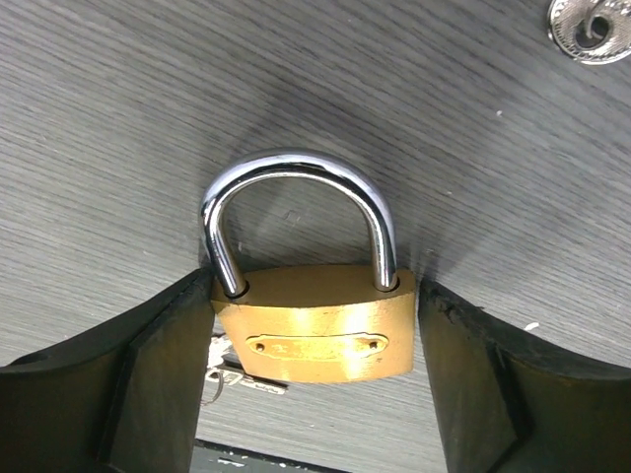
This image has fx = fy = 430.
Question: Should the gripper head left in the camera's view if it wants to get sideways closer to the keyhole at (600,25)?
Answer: No

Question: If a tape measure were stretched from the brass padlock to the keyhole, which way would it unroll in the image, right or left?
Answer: Right

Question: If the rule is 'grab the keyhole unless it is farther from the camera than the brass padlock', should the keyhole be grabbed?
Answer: Yes

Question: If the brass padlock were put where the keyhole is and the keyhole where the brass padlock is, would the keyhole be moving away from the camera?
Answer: Yes

